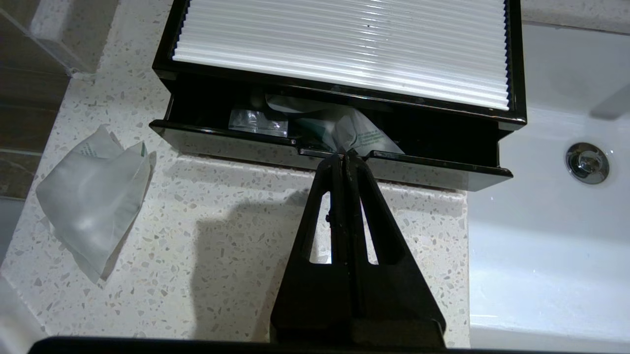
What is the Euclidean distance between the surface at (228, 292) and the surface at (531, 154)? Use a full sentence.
Between the surface at (228, 292) and the surface at (531, 154), the distance is 406mm.

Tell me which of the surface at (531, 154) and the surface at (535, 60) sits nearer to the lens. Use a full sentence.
Between the surface at (531, 154) and the surface at (535, 60), the one closer to the camera is the surface at (535, 60).

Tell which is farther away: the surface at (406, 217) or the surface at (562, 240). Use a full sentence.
Given the surface at (406, 217) and the surface at (562, 240), the farther one from the lens is the surface at (562, 240).

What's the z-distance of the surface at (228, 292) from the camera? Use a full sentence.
From the viewpoint of this photo, the surface at (228, 292) is 211mm away.

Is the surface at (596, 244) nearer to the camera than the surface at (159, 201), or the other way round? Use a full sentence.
Of the surface at (159, 201) and the surface at (596, 244), the one in front from the camera's view is the surface at (159, 201).

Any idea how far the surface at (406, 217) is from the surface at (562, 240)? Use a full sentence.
Measured point to point, the surface at (406, 217) and the surface at (562, 240) are 279mm apart.

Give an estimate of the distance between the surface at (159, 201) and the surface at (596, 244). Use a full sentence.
The 3D distance between the surface at (159, 201) and the surface at (596, 244) comes to 482mm.

